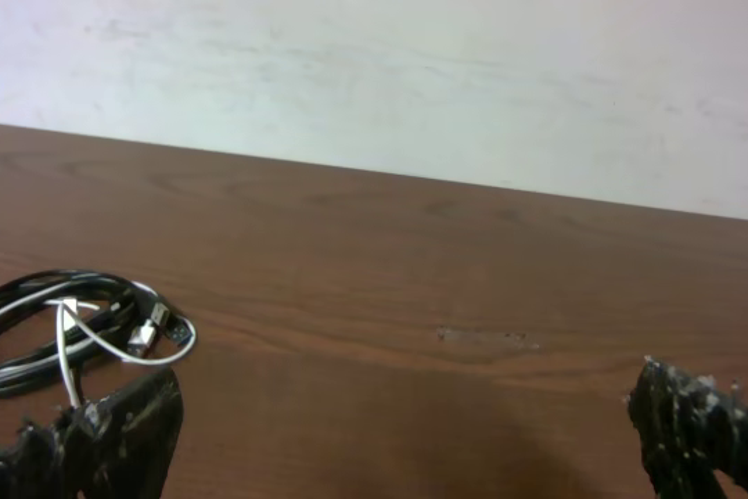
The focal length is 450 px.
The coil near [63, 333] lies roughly 29 cm from the fingertips.
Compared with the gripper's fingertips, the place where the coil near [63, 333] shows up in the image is higher.
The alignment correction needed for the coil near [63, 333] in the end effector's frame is 22 cm to the left and 10 cm down.
